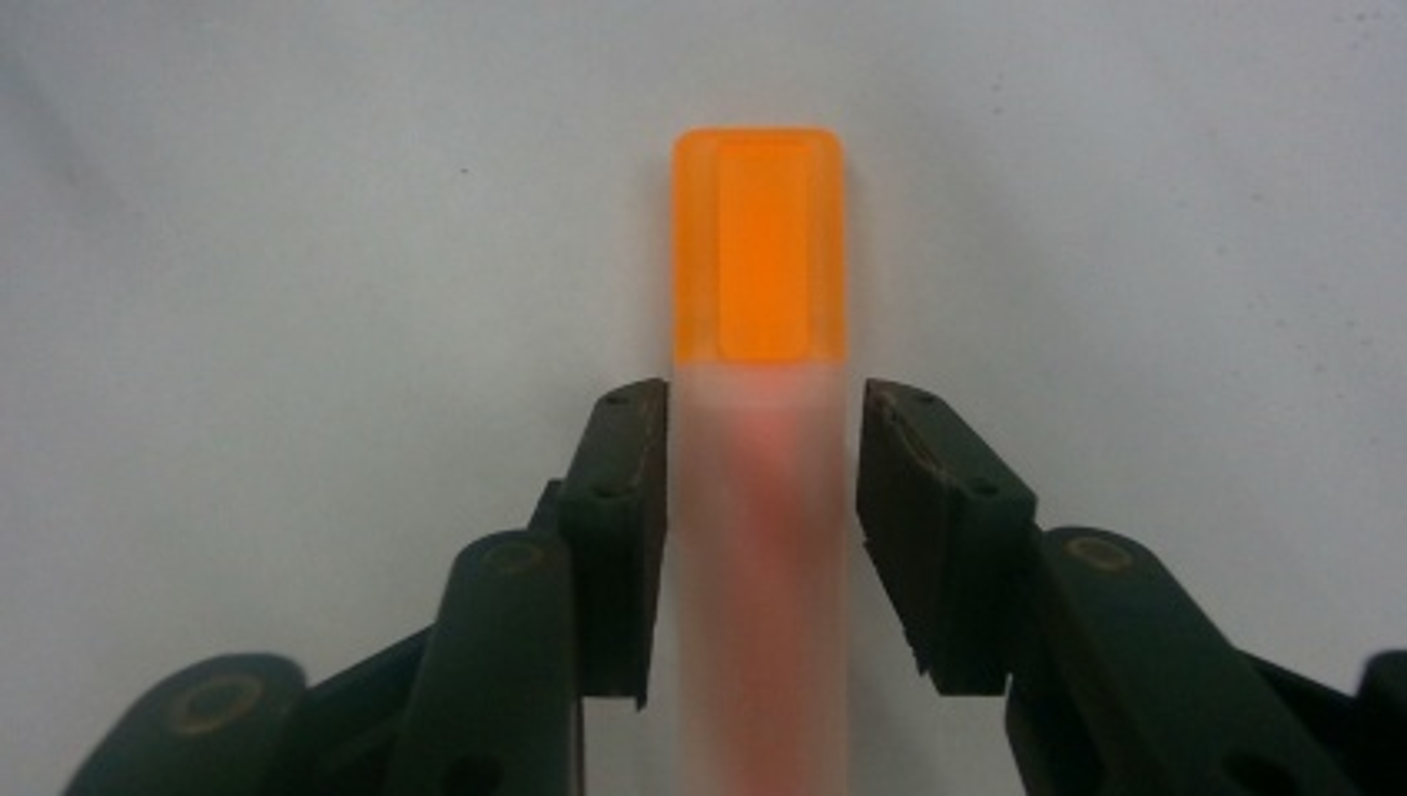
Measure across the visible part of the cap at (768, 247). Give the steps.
Real size ~ 2.5 cm
Opposite edges: (671, 247), (844, 247)
Size in the image = 844 - 671 = 173 px
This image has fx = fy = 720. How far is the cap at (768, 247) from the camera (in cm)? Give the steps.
Distance from the camera = focal length * real size / size in the image = 720 * 2.5 / 173 = 10.4 cm
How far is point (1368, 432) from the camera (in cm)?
12.0
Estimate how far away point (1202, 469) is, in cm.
12.0
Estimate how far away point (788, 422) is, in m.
0.089
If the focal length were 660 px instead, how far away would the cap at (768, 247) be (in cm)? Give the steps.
Distance from the camera = focal length * real size / size in the image = 660 * 2.5 / 173 = 9.5 cm
